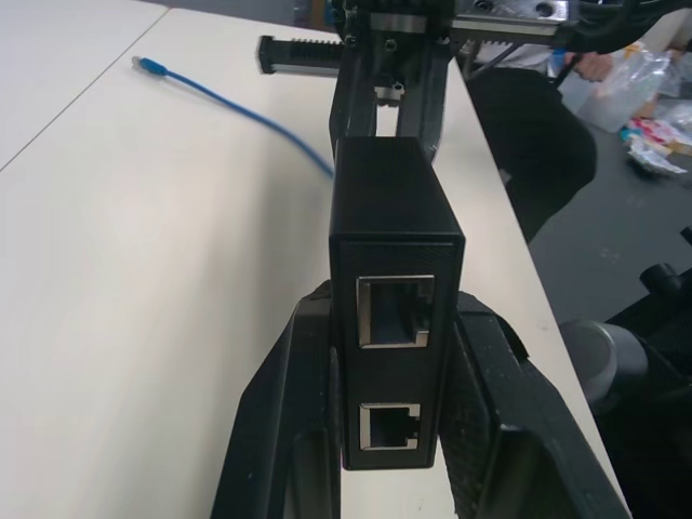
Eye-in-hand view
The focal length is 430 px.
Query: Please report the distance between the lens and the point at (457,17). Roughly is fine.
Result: 6 in
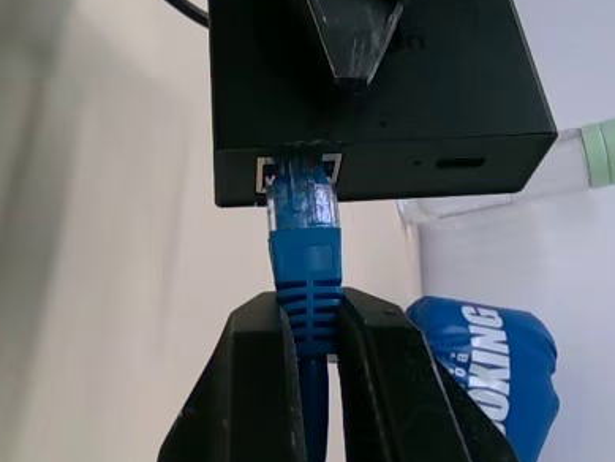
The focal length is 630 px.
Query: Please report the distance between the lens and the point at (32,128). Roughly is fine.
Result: 7 in
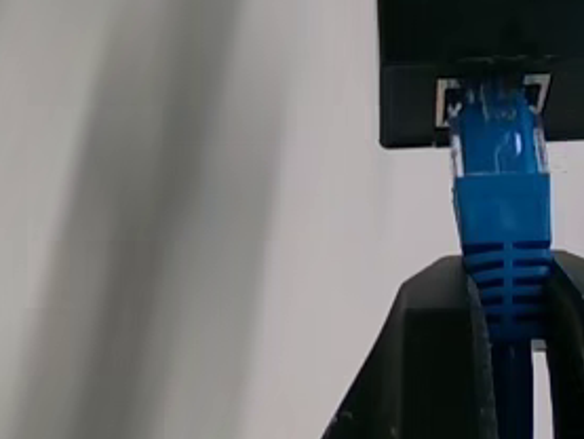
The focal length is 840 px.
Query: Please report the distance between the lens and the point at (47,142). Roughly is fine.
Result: 7 in
